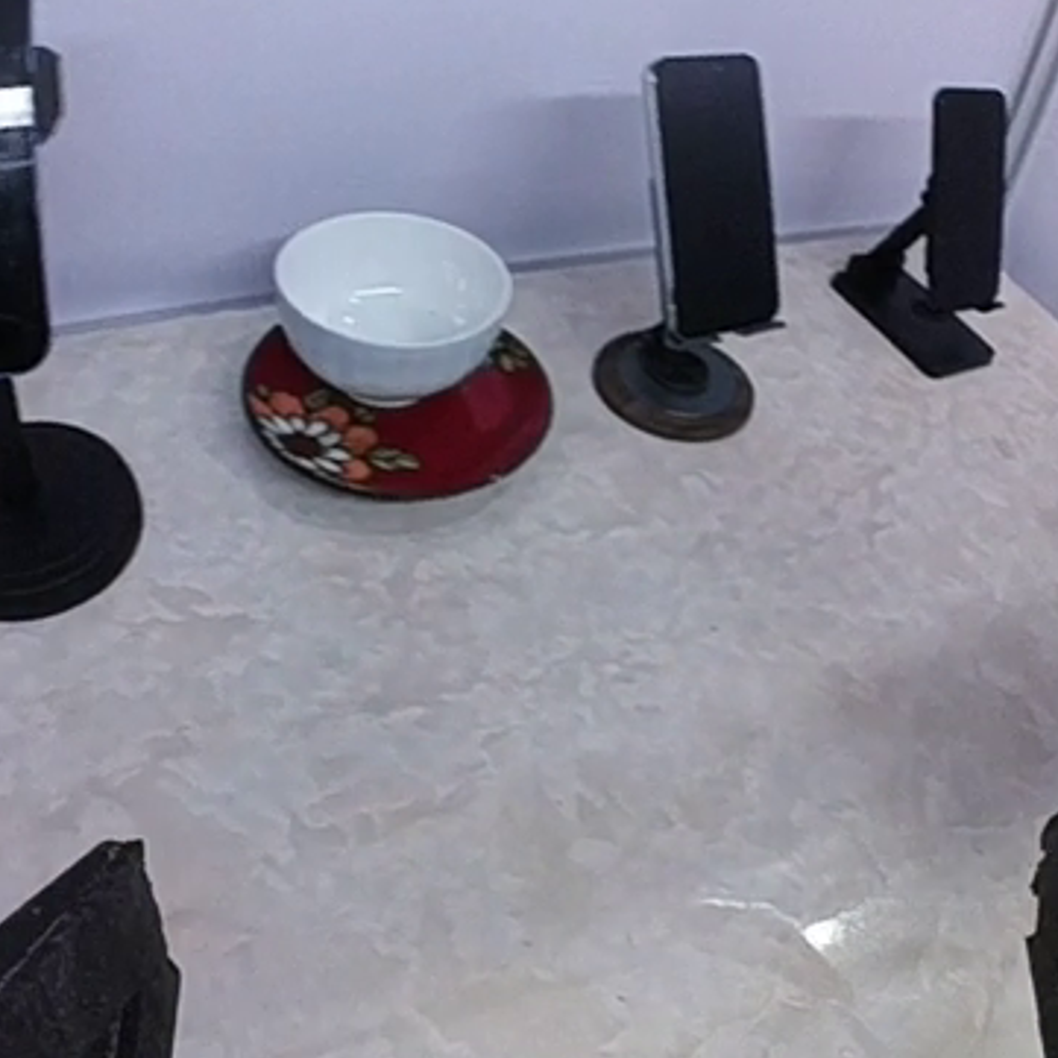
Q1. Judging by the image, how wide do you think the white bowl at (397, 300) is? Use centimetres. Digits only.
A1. 11.1

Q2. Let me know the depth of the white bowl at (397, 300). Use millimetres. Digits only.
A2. 544

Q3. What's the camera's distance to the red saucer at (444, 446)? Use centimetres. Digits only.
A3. 51.1

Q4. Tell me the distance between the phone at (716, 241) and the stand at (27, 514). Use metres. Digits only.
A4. 0.359

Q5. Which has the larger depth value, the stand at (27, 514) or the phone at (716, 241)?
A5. phone

